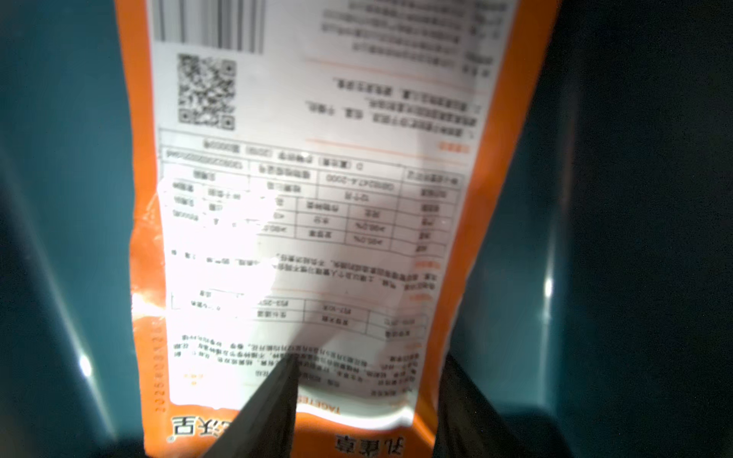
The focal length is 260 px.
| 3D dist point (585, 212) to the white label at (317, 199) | 8 centimetres |
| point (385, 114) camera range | 7 centimetres |
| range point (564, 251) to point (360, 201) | 7 centimetres |
